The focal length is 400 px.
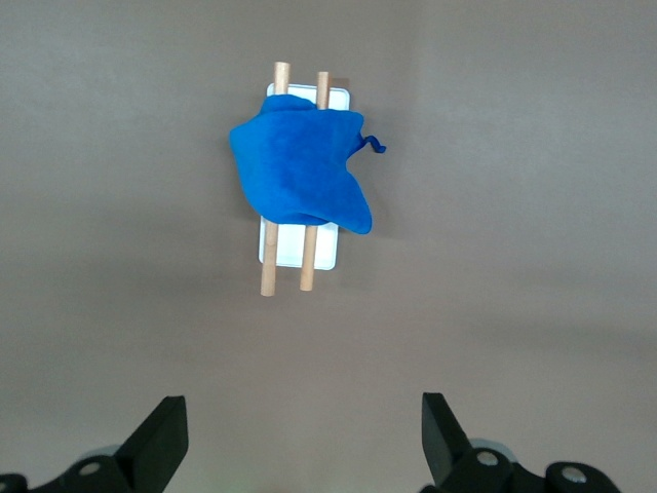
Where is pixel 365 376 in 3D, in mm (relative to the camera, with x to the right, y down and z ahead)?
(51, 188, 596)

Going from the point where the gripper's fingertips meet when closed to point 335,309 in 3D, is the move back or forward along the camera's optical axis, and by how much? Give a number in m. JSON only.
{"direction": "forward", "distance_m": 0.410}

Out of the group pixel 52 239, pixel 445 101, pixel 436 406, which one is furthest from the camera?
pixel 52 239

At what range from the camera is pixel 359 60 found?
505mm

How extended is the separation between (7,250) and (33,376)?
0.643ft

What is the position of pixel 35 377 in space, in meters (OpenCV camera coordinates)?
(-0.449, 0.192, 0.598)

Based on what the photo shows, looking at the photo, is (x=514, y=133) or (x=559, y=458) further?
(x=559, y=458)

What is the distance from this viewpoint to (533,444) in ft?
2.031

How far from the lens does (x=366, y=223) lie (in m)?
0.465

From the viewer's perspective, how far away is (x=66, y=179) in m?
0.537

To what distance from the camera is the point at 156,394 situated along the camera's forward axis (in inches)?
23.78

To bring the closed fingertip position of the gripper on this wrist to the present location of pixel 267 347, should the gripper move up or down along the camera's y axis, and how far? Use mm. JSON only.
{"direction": "down", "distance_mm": 81}

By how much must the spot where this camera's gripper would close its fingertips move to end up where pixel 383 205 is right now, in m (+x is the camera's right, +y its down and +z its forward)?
(0.081, -0.124, 0.379)

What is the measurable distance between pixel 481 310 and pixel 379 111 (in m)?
0.315

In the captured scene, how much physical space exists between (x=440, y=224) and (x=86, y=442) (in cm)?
63.8

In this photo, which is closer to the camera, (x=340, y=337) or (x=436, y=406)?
(x=436, y=406)

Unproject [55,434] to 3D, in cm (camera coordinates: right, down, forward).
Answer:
(-43.2, 28.9, 61.9)

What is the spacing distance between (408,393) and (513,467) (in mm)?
529

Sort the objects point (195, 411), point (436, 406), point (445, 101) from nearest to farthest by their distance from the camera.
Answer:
point (436, 406) < point (445, 101) < point (195, 411)

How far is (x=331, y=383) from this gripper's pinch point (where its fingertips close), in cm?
45.6

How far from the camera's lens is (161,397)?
60.5 cm

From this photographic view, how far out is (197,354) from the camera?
59.0cm

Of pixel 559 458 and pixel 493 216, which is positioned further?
pixel 559 458

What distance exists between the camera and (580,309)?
572 millimetres

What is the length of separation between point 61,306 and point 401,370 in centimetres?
50.9

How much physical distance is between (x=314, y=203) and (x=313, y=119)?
0.277 ft

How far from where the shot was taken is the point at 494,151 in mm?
527
